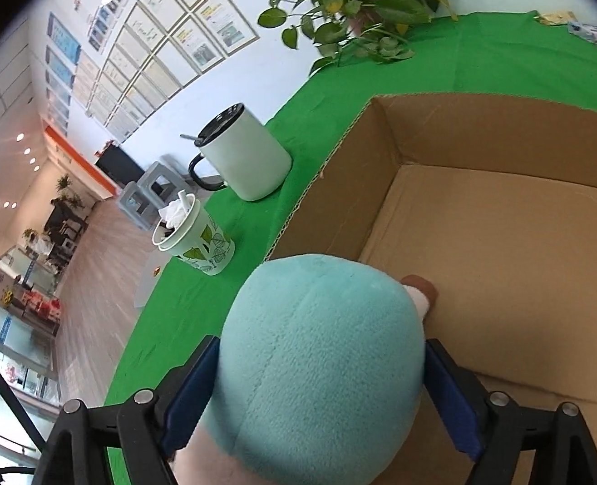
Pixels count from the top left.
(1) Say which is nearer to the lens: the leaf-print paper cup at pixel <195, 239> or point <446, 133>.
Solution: I'd say point <446, 133>.
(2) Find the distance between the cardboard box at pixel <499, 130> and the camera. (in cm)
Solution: Approximately 15.1 cm.
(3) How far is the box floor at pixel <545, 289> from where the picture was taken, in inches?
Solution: Around 4.6 in.
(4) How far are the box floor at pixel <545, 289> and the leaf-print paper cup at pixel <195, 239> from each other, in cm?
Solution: 29.4 cm
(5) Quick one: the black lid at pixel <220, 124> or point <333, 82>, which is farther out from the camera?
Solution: Point <333, 82> is the more distant one.
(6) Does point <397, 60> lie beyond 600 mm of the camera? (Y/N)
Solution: N
